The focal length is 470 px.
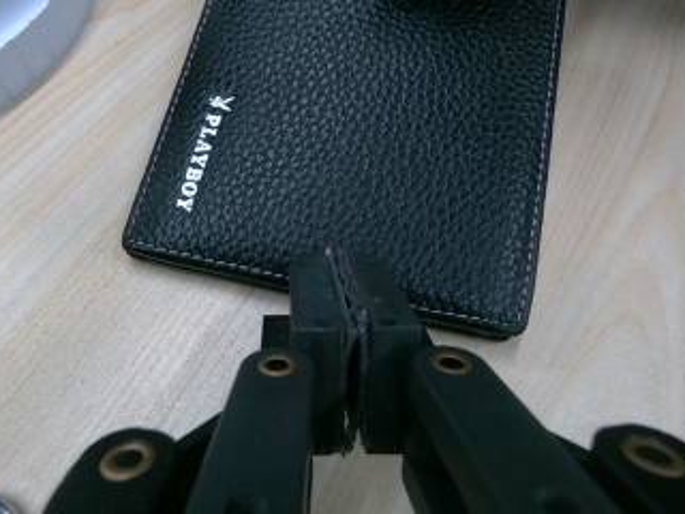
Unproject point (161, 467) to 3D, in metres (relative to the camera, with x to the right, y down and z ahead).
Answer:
(-0.021, 0.024, 0.052)

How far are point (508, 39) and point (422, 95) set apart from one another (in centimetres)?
3.3

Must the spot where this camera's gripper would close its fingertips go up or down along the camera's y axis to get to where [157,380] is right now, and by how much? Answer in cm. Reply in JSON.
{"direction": "down", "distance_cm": 2.1}

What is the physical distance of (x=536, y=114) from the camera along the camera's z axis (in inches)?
5.15

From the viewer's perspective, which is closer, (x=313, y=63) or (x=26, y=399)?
(x=26, y=399)

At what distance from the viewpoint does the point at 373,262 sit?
0.096 metres

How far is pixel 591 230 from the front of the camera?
0.133 m

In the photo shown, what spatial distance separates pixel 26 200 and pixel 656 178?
17.9 cm

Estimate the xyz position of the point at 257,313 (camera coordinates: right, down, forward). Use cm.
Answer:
(-2.1, 1.4, 11.2)

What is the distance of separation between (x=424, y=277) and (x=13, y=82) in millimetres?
134

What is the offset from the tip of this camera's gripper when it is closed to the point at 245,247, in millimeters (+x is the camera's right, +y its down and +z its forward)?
(-22, -10, -4)

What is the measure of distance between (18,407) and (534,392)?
0.116m

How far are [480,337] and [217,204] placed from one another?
0.235 feet

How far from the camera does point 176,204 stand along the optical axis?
112 millimetres

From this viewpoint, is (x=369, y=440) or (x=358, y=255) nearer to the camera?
(x=369, y=440)

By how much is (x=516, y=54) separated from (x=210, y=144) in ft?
0.297

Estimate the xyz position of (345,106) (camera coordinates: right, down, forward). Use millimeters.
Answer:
(1, -41, 127)

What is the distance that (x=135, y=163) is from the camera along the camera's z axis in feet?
0.422

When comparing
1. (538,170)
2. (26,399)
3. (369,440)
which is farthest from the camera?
(538,170)

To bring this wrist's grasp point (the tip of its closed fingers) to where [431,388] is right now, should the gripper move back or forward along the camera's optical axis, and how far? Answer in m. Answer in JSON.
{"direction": "back", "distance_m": 0.053}

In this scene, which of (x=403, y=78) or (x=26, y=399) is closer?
(x=26, y=399)

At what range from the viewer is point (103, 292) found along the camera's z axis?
4.34 inches

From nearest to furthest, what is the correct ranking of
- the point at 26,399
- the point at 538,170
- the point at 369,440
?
the point at 369,440 → the point at 26,399 → the point at 538,170

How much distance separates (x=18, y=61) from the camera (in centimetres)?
13.1

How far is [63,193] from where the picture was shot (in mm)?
122

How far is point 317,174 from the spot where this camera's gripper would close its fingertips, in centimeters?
2.9

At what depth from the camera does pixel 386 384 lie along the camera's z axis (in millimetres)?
71
